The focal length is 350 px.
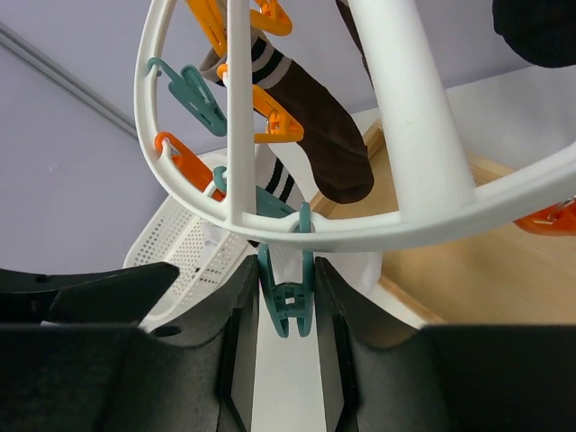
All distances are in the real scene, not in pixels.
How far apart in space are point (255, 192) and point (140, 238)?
28.82 inches

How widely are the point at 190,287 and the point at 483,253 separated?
1.618ft

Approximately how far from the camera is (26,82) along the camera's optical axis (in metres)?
0.724

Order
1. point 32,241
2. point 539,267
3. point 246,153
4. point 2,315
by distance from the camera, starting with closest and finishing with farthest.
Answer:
point 246,153
point 2,315
point 539,267
point 32,241

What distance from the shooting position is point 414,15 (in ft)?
0.385

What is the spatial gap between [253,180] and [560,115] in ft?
1.883

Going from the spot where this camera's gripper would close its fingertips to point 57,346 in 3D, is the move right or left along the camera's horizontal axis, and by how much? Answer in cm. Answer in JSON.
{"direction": "left", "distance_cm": 2.0}

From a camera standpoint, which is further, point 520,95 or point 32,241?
point 32,241

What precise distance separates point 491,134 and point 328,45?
0.310 metres

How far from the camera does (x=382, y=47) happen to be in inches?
4.58

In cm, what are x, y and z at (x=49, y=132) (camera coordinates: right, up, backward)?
(-52.4, 18.8, -75.3)

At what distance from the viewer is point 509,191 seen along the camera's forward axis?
90mm

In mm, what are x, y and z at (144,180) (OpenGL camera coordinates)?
(-398, 107, -950)

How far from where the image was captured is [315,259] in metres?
0.139

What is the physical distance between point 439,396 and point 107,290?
0.224 metres

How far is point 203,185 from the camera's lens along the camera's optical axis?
195 mm

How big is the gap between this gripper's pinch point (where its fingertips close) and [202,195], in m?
0.058

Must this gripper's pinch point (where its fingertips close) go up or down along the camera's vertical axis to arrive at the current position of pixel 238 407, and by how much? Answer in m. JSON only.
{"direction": "down", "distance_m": 0.025}

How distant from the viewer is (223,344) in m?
0.068

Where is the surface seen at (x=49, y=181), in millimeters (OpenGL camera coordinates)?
(-518, 82, -745)

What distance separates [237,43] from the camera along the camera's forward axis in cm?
17.8

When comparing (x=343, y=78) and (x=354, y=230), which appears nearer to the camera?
(x=354, y=230)

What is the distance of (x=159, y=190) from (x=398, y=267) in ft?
2.345

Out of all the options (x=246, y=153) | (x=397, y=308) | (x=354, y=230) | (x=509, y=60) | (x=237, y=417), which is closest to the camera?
(x=237, y=417)

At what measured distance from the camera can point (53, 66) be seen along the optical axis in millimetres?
750

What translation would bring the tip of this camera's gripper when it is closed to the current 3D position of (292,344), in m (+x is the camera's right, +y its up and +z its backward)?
(0.003, -0.189, -0.441)

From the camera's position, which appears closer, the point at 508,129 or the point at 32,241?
the point at 508,129
